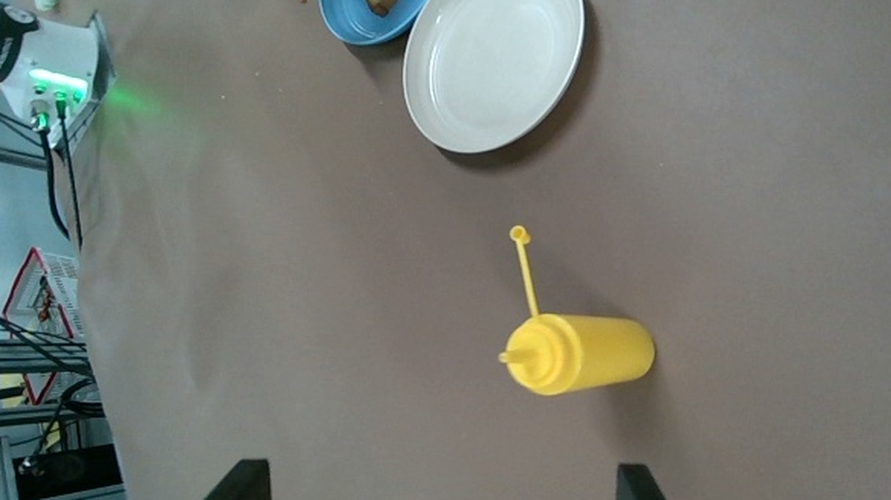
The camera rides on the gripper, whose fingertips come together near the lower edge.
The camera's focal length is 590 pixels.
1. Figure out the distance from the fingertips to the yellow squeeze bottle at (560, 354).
17.7 centimetres
